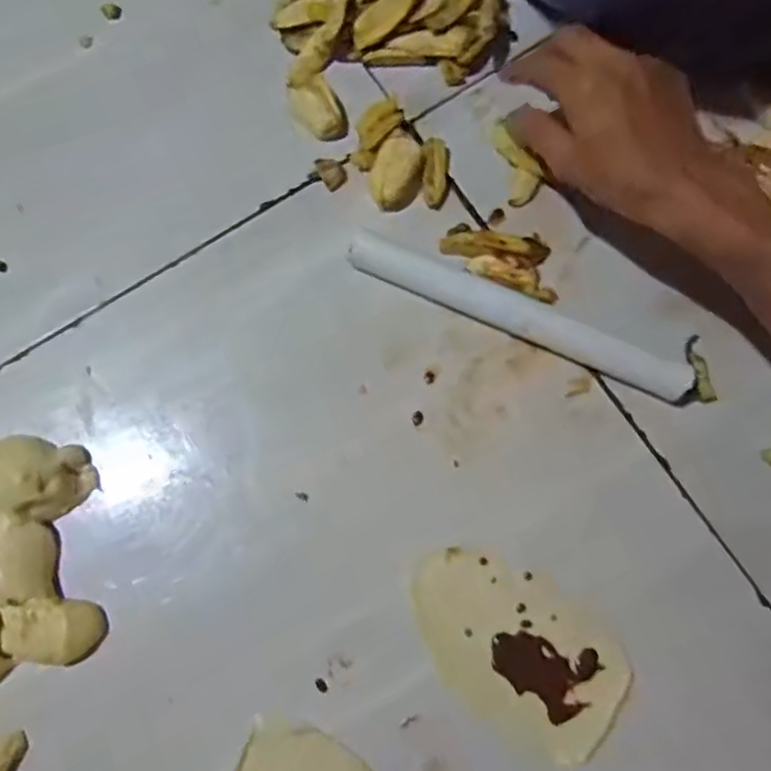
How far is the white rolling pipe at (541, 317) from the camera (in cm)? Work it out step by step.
Edges: (351, 244), (692, 389)
True size ~ 24.2 cm
Apparent size = sqrt((692 - 351)**2 + (389 - 244)**2) = 371 px
Focal length ~ 680 px
Depth = focal length * true size / apparent size = 680 * 24.2 / 371 = 44.4 cm
